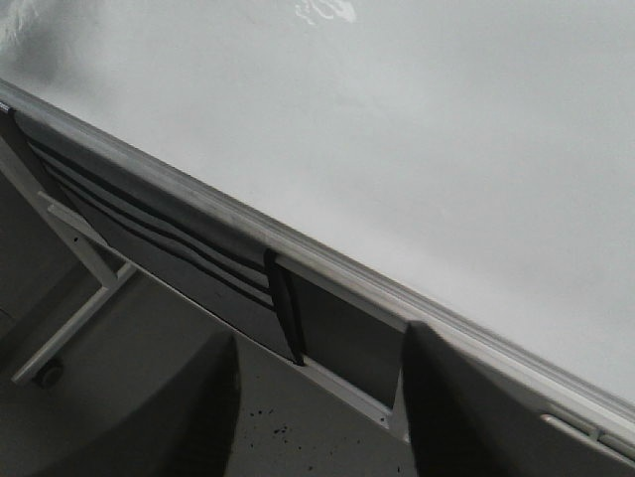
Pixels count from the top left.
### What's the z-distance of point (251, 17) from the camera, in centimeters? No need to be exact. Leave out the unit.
29

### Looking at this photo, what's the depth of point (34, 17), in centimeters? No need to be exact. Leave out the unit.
38

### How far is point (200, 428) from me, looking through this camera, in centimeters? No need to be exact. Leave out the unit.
8

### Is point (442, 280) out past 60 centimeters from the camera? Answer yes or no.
No

